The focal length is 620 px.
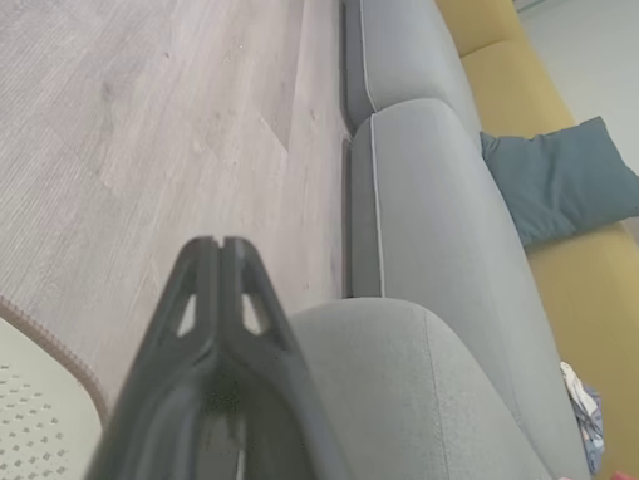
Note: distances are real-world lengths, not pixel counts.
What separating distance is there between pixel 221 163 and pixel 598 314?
3.836ft

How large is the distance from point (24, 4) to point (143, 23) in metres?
0.301

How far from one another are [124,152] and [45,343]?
1.564 ft

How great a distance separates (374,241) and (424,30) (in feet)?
3.212

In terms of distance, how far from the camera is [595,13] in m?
3.195

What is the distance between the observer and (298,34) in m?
1.897

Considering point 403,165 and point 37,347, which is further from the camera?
point 403,165

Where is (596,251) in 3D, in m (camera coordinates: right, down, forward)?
(0.794, 0.029, 1.905)

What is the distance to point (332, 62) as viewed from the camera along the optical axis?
7.070 feet

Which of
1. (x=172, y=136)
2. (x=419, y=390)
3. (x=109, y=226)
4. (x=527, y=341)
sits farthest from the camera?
(x=527, y=341)

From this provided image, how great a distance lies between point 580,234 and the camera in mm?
1968

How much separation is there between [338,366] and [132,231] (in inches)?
13.24

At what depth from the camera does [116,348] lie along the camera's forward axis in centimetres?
72.7

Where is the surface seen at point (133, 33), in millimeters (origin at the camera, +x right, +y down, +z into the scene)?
(-318, -354, 997)

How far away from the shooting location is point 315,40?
2.069m

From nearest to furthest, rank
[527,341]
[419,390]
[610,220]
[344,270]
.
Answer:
1. [419,390]
2. [527,341]
3. [344,270]
4. [610,220]

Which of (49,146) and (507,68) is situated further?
(507,68)

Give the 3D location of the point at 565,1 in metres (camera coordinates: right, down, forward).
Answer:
(1.324, -1.294, 3.405)

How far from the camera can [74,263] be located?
0.711 metres

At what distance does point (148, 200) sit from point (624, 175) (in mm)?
1608

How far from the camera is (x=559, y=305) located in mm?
1834

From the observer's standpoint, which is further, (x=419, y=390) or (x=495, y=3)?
(x=495, y=3)

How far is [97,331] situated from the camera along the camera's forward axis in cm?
71.0
